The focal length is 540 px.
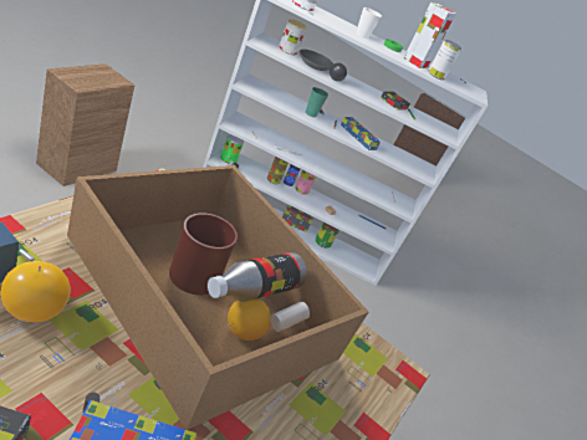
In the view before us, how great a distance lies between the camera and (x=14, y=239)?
0.771 m

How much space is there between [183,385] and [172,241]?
0.351 m

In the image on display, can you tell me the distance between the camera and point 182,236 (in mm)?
874

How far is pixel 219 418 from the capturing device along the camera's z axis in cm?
74.3

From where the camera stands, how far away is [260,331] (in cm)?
83.6

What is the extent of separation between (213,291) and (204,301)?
117 millimetres

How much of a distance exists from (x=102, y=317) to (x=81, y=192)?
0.195 m

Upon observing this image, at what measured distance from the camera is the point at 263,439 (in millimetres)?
740

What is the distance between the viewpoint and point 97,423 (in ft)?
2.011

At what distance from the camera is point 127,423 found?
625mm

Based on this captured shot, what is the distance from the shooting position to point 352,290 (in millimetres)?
2274

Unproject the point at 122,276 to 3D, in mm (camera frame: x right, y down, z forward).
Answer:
(-244, 82, 785)

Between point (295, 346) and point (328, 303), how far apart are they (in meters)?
0.162

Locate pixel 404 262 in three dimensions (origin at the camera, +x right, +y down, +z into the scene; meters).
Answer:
(0.539, 0.209, 2.593)

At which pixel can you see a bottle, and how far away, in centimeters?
[260,277], 81.8 centimeters
